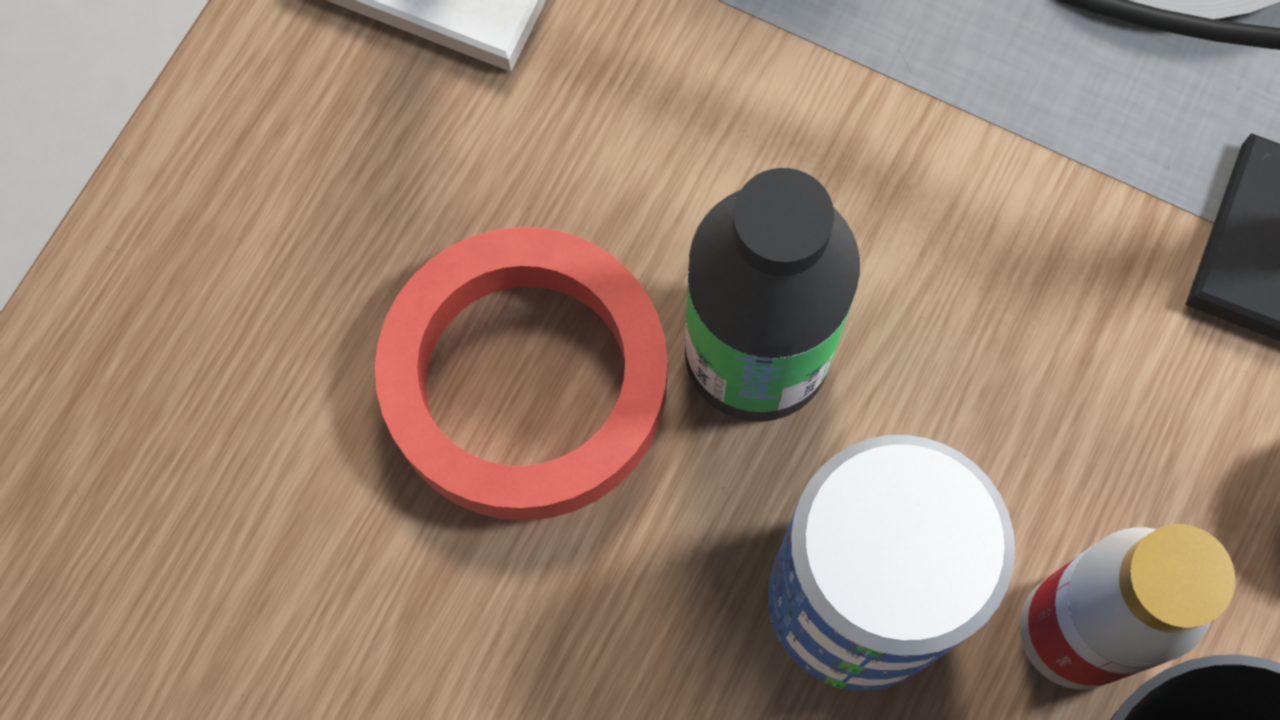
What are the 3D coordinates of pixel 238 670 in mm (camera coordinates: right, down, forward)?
(-145, 112, 604)

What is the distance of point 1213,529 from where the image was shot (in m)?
0.61

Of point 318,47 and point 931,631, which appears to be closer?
point 931,631

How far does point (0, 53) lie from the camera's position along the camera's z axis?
1409 millimetres

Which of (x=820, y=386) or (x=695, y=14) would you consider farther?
(x=695, y=14)

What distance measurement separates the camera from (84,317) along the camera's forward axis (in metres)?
0.64

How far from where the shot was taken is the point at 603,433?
1.975ft

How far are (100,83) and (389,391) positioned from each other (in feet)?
2.97

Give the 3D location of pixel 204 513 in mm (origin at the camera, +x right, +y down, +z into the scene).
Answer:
(-162, 57, 620)

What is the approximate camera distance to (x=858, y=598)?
486 millimetres

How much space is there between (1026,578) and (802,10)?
24.2 cm

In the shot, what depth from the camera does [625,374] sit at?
60.8 centimetres

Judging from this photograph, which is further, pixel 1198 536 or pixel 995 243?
pixel 995 243

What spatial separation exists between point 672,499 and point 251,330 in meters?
0.17

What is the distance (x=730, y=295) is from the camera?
1.717 feet

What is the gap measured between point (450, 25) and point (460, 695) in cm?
25.9

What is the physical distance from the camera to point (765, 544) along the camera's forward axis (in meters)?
0.61

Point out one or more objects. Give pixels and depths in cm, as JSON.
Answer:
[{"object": "bottle", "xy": [768, 295], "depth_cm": 51.6}]
